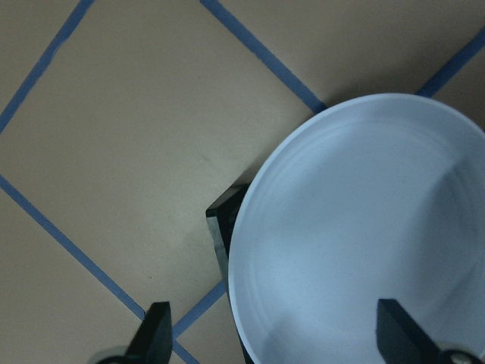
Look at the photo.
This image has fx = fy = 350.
Question: What horizontal-and-vertical displacement aligns the gripper with the plate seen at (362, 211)? No need to be exact.
Answer: 70 millimetres to the right / 27 millimetres up

Question: How much more forward travel do the fingers need to be level with the plate? No need to be exact.
Answer: Approx. 91 millimetres

